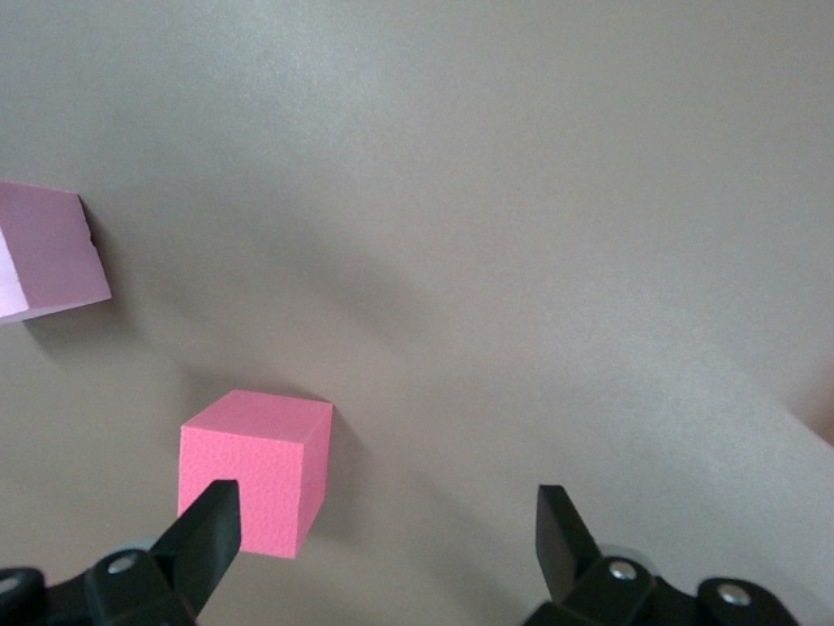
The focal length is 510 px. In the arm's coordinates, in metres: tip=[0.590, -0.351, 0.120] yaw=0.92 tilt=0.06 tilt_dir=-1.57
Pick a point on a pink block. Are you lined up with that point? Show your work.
Pink block: at (262, 440)
Where the gripper would land: (412, 401)
Gap right in the image ≈ -0.067 m
Gap up in the image ≈ -0.002 m
Image right, in the arm's axes = (cos(yaw), sin(yaw)) = (cos(0.92), sin(0.92)) = (0.606, 0.796)
Image up, in the arm's axes = (-sin(yaw), cos(yaw)) = (-0.796, 0.606)
Move = gap right · image right + gap up · image up = -0.067 · (0.606, 0.796) + (-0.002) · (-0.796, 0.606) = (-0.039, -0.055) m
New position = tip + move = (0.590, -0.351) + (-0.039, -0.055) = (0.551, -0.406) m
Length of the move = √((-0.039)² + (-0.055)²) = 0.067 m
Lined up (within 0.02 m)? 0.067 ≥ 0.02, so no
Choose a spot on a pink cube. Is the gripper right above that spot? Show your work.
Pink cube: at (50, 266)
Where the gripper would land: (412, 401)
Gap right in the image ≈ -0.176 m
Gap up in the image ≈ 0.081 m
Image right, in the arm's axes = (cos(yaw), sin(yaw)) = (cos(0.92), sin(0.92)) = (0.606, 0.796)
Image up, in the arm's axes = (-sin(yaw), cos(yaw)) = (-0.796, 0.606)
Move = gap right · image right + gap up · image up = -0.176 · (0.606, 0.796) + 0.081 · (-0.796, 0.606) = (-0.171, -0.091) m
New position = tip + move = (0.590, -0.351) + (-0.171, -0.091) = (0.419, -0.442) m
Length of the move = √((-0.171)² + (-0.091)²) = 0.194 m
Lined up (within 0.02 m)? 0.194 ≥ 0.02, so no
